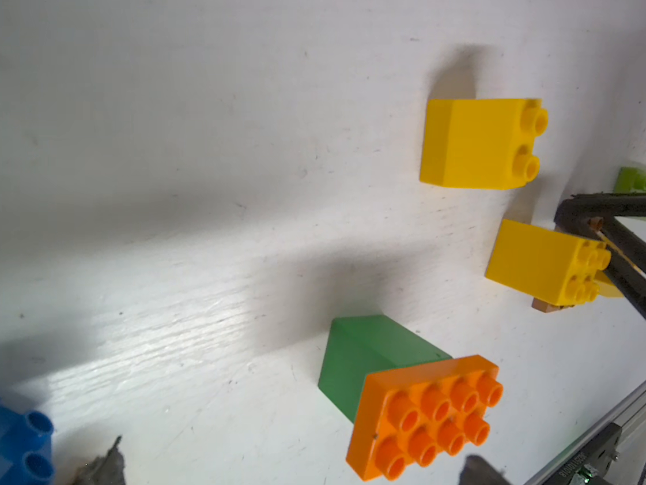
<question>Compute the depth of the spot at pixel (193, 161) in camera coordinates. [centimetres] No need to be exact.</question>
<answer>11 cm.</answer>
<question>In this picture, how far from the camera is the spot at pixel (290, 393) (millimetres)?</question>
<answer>161 mm.</answer>
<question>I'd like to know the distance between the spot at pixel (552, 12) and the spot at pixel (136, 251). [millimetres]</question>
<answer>208 mm.</answer>
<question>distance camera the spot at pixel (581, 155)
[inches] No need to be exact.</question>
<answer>10 in.</answer>
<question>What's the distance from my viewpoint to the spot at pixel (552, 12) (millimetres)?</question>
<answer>194 mm.</answer>
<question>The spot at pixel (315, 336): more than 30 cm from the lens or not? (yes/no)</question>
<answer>No.</answer>
